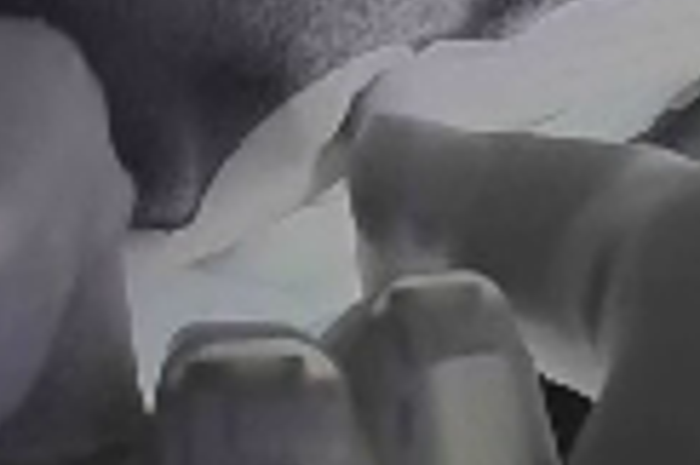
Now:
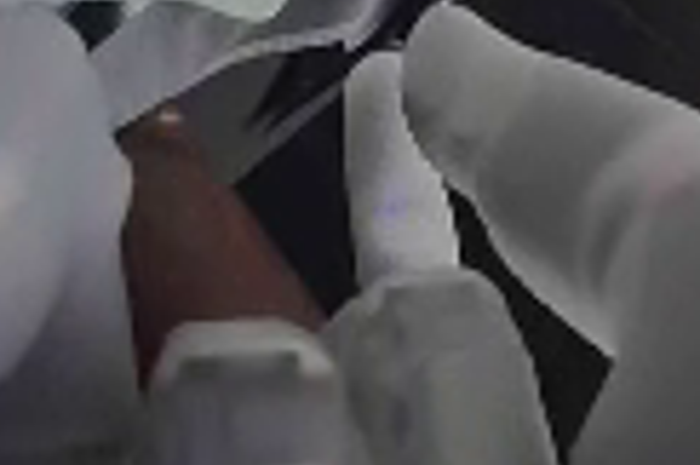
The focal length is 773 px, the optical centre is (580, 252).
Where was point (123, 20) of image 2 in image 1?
hidden
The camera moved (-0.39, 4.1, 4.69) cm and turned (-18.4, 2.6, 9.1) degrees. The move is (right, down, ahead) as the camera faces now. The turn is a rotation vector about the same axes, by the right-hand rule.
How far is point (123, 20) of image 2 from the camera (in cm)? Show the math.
Match in image 1: hidden, so can't triangulate
Depth ≈ 18.1 cm
